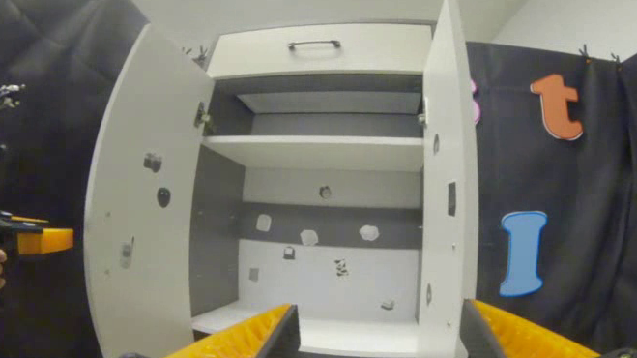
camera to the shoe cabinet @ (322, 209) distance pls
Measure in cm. Approximately 83.8 cm
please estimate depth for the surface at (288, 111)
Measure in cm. Approximately 85.7 cm
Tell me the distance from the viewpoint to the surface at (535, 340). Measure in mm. Approximately 86 mm
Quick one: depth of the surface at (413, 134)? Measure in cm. Approximately 79.3 cm
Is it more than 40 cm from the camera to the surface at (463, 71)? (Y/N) N
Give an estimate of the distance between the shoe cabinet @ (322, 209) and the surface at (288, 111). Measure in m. Approximately 0.323 m
